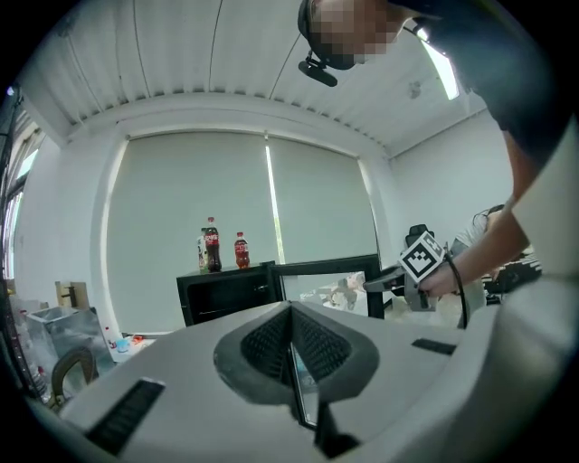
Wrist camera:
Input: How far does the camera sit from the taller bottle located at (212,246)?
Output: 0.555 m
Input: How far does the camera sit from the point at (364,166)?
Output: 2.128 m
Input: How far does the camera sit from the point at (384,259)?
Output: 1.988 m
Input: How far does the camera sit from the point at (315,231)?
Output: 1.575 m
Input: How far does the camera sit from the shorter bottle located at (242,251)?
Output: 0.584 m
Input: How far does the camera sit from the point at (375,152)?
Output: 2.183 m
